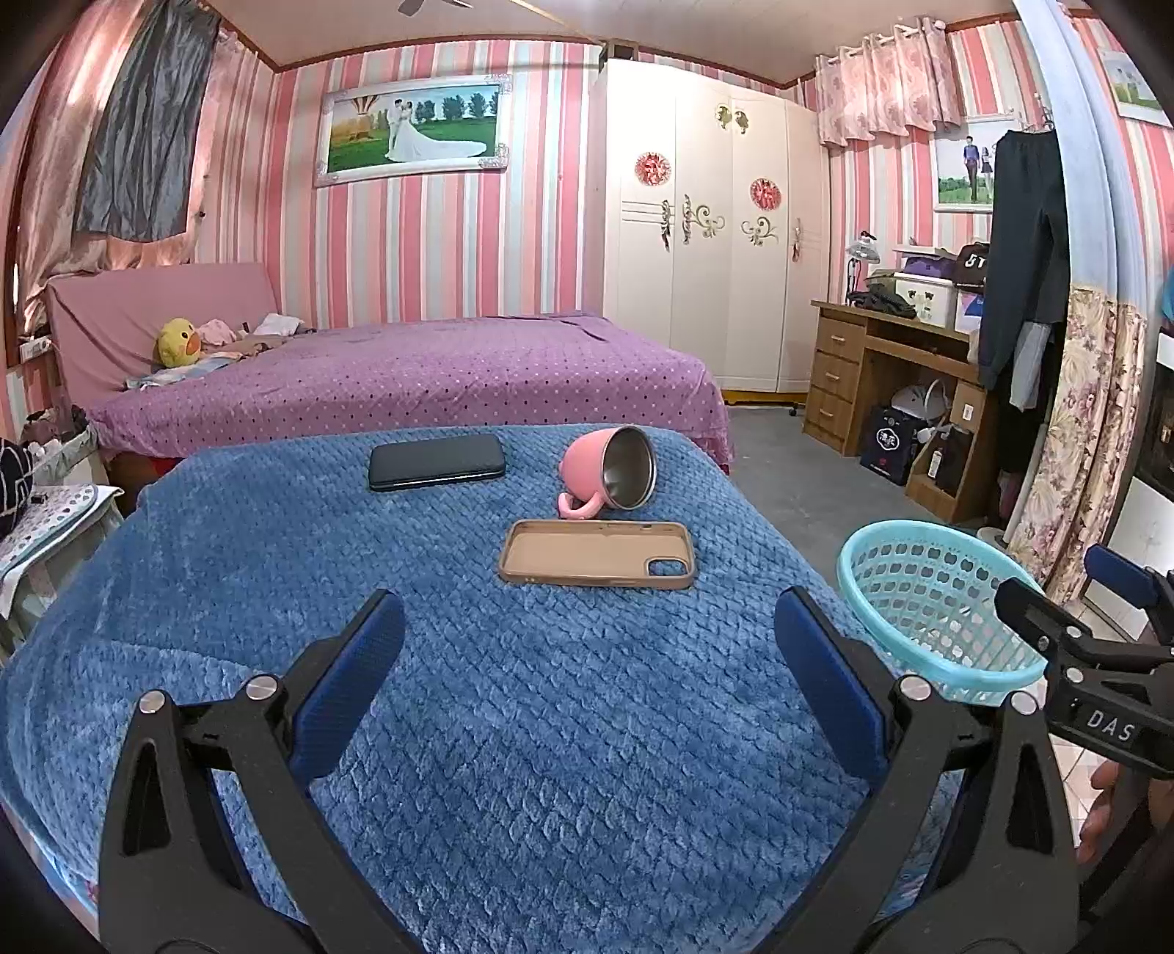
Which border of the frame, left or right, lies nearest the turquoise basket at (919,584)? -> Right.
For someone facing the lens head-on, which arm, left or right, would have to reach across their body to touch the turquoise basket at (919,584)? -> Right.
